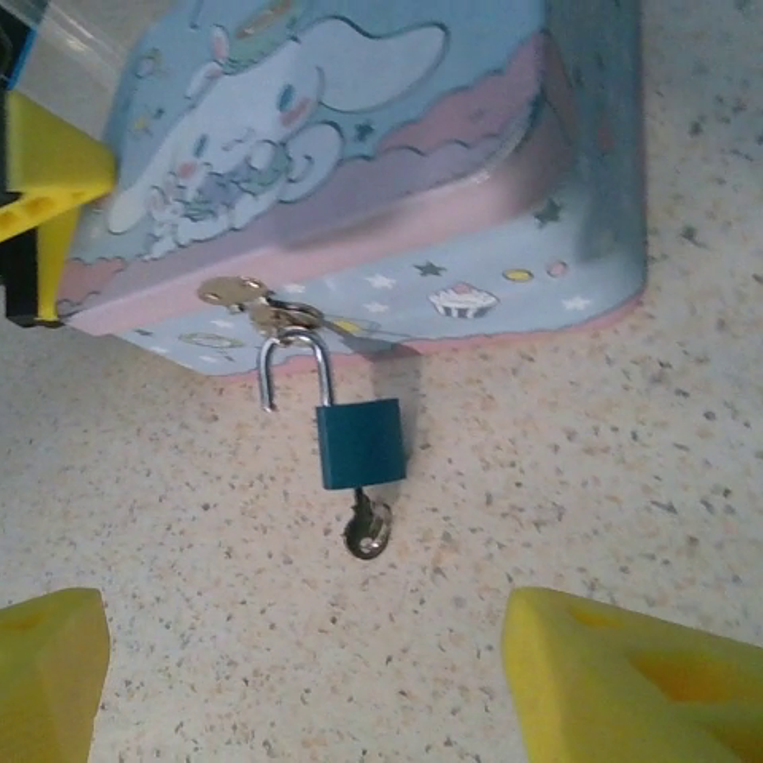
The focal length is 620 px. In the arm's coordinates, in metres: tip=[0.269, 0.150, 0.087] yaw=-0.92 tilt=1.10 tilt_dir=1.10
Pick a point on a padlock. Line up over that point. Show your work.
Padlock: pixel (361, 441)
Where the gripper would land: (527, 647)
Gap right in the image ≈ -0.029 m
Gap up in the image ≈ 0.055 m
Image right, in the arm's axes = (cos(yaw), sin(yaw)) = (cos(-0.92), sin(-0.92)) = (0.606, -0.796)
Image up, in the arm's axes = (-sin(yaw), cos(yaw)) = (0.796, 0.606)
Move = gap right × image right + gap up × image up = -0.029 × (0.606, -0.796) + 0.055 × (0.796, 0.606) = (0.026, 0.056) m
Target = tip + move = (0.269, 0.150) + (0.026, 0.056) = (0.295, 0.206) m
Distance to move = √(0.026² + 0.056²) = 0.062 m
Lined up to begin with (within 0.02 m)? 0.062 ≥ 0.02, so no
